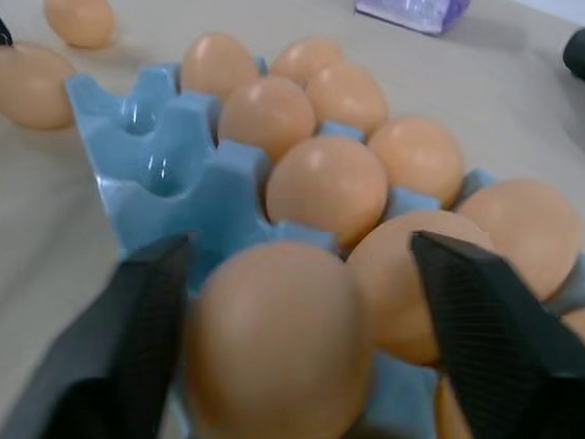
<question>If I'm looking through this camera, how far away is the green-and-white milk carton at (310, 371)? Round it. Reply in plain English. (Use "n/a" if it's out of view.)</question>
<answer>n/a</answer>
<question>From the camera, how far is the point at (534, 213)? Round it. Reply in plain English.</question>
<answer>From the viewpoint of this photo, the point at (534, 213) is 14 centimeters away.</answer>
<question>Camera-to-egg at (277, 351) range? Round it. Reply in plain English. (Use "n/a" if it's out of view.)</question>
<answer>The camera depth at the egg at (277, 351) is 8 centimeters.</answer>
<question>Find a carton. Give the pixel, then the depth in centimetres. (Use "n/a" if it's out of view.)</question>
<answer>(179, 179), 17 centimeters</answer>
